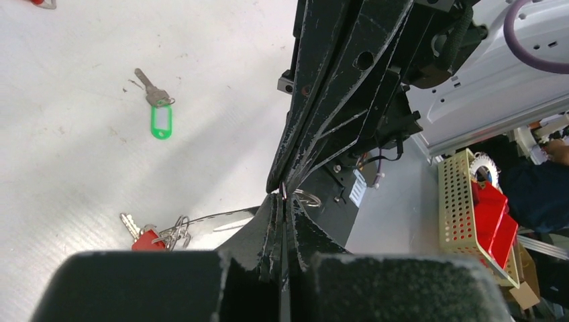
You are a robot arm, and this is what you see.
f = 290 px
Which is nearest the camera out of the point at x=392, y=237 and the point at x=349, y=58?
The point at x=349, y=58.

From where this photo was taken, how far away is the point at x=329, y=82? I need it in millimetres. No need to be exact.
150 millimetres.

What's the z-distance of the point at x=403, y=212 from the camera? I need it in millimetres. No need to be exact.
613 millimetres.

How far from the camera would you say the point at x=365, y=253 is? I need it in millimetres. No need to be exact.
487 millimetres.

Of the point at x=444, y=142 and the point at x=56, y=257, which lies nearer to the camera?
The point at x=56, y=257.

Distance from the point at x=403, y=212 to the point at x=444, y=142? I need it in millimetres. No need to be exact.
288 millimetres.

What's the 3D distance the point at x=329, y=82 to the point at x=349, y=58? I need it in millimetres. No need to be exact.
15 millimetres.

